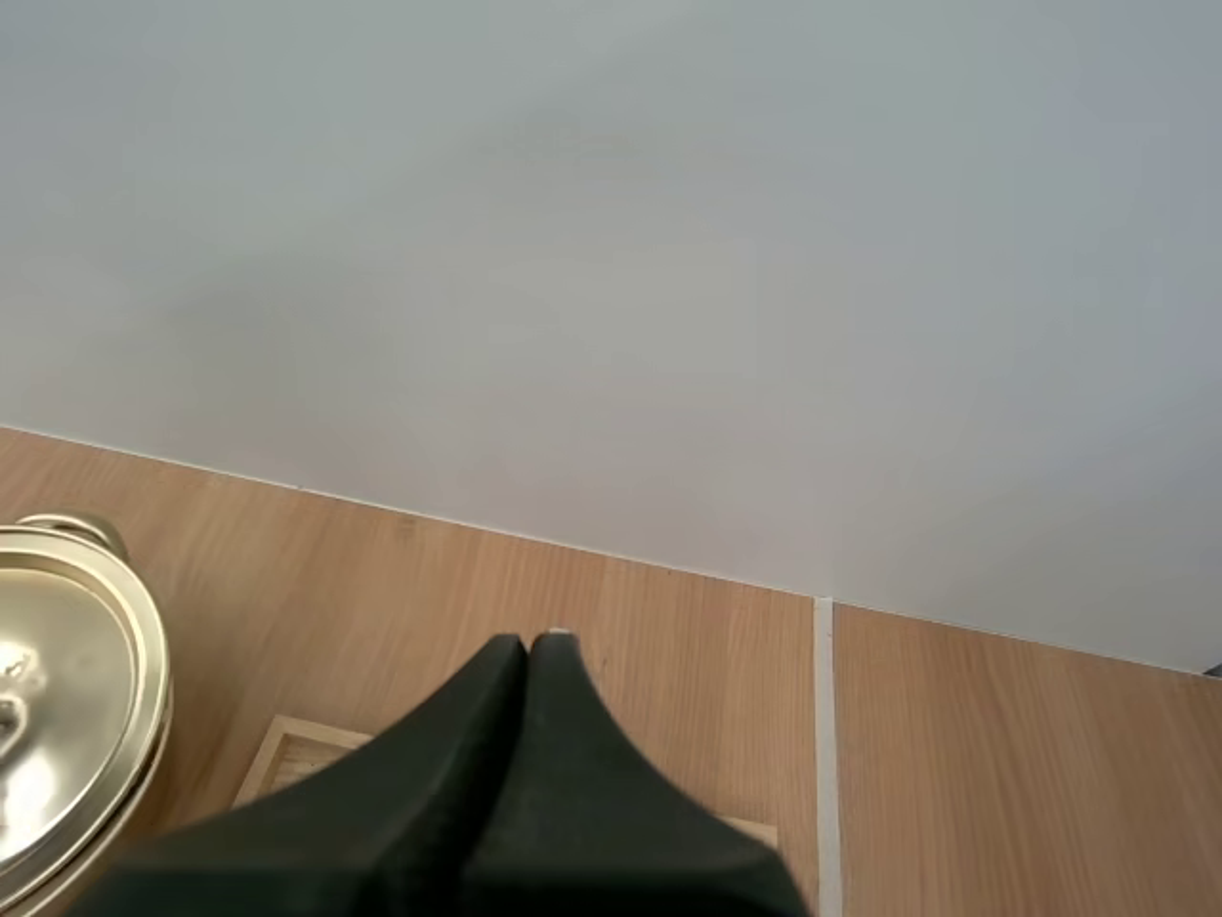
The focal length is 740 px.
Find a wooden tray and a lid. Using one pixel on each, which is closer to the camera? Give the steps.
Wooden tray: at (298, 746), depth ≈ 37.7 cm
Lid: at (83, 639), depth ≈ 33.7 cm
Comparison: 33.7 < 37.7
Answer: lid
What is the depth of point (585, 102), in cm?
26.3
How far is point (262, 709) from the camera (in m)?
0.40
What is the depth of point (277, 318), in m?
0.37
